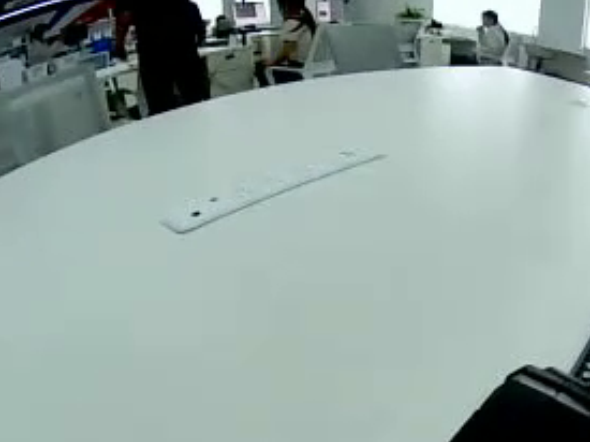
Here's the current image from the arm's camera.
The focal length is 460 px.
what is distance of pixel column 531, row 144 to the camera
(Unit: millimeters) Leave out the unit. 680
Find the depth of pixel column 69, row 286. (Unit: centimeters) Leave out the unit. 37.2
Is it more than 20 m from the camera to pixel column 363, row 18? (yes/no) No.
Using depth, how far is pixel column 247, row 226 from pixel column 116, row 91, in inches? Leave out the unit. 128.5
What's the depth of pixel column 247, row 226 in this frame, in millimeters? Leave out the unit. 433
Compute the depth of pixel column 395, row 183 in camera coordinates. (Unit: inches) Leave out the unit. 20.1
